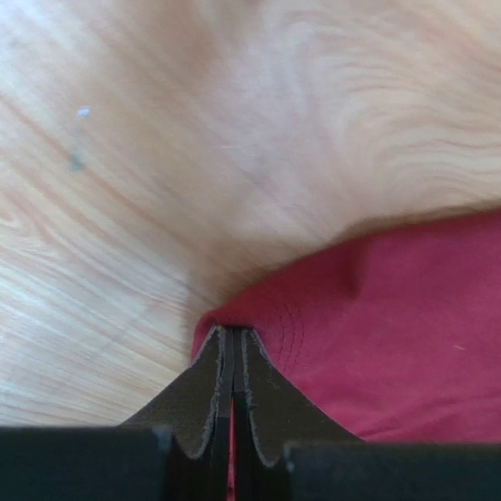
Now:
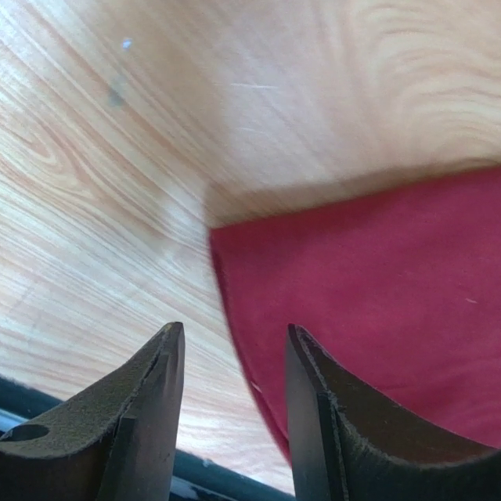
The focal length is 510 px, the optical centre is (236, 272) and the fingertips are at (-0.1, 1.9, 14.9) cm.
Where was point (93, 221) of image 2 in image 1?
[62, 280]
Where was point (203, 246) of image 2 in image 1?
[176, 300]
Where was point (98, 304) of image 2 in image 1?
[72, 357]
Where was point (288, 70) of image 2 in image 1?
[251, 131]
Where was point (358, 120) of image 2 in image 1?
[327, 176]
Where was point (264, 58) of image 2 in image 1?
[226, 120]
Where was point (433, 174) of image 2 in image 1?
[408, 222]
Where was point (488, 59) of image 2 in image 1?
[458, 111]
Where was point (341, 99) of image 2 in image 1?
[308, 155]
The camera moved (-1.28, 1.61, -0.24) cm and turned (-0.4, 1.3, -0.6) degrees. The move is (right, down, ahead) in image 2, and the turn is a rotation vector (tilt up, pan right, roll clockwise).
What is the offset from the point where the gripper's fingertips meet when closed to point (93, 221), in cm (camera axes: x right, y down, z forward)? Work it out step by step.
Match in image 1: (62, 280)
Lens distortion: small
Corrected for the turn = (62, 280) rotated by (0.4, -1.3, 0.6) degrees = (49, 275)
Shift in y = 275 - 221 = 54 px
Pixels from centre = 275 - 272 = 3 px
Depth = (focal length * move down - pixels from centre * move ahead) / shift = (510 * 1.61 - 3 * (-0.24)) / 54 = (821.1 - (-0.72)) / 54 = 821.82 / 54 = 15.2 cm
Right of the camera = (x - centre x) * depth / focal length = (93 - 236) * 15.2 / 510 = -4.3 cm
Down from the camera = (y - centre y) * depth / focal length = (221 - 272) * 15.2 / 510 = -1.5 cm
Offset = (right, down, depth) - fingertips = (-4.3, -1.5, 15.2) - (-0.1, 1.9, 14.9) = (-4.2, -3.4, 0.3) cm
Would the fingertips close on that exact spot? no
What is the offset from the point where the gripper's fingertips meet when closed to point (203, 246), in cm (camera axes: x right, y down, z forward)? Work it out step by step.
Match in image 1: (176, 300)
Lens distortion: small
Corrected for the turn = (176, 300) rotated by (0.4, -1.3, 0.6) degrees = (164, 296)
Shift in y = 296 - 246 = 50 px
Pixels from centre = 296 - 272 = 24 px
Depth = (focal length * move down - pixels from centre * move ahead) / shift = (510 * 1.61 - 24 * (-0.24)) / 50 = (821.1 - (-5.76)) / 50 = 826.86 / 50 = 16.5 cm
Right of the camera = (x - centre x) * depth / focal length = (203 - 236) * 16.5 / 510 = -1.1 cm
Down from the camera = (y - centre y) * depth / focal length = (246 - 272) * 16.5 / 510 = -0.8 cm
Offset = (right, down, depth) - fingertips = (-1.1, -0.8, 16.5) - (-0.1, 1.9, 14.9) = (-1.0, -2.7, 1.6) cm
Would the fingertips close on that exact spot? no
